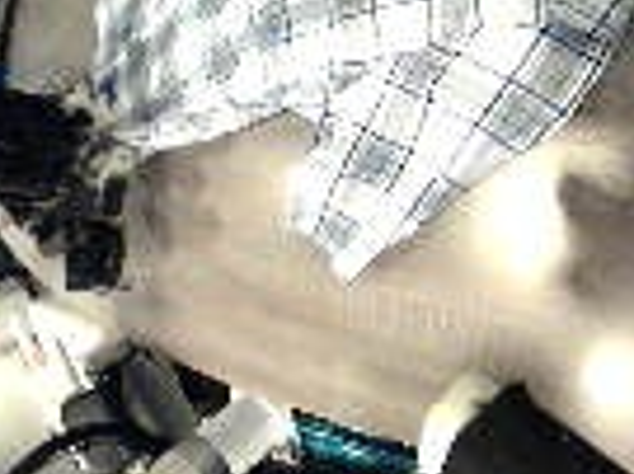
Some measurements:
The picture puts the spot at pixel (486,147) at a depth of 7.2 in.
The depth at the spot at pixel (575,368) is 7.0 in.
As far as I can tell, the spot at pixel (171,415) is 54.8 in from the camera.
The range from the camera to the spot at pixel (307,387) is 13.1 in.
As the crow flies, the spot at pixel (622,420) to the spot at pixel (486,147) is 7.9 in.
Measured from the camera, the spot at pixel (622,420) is 6.2 in away.
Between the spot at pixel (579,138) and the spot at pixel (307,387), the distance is 12.1 in.
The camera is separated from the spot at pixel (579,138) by 6.4 in.
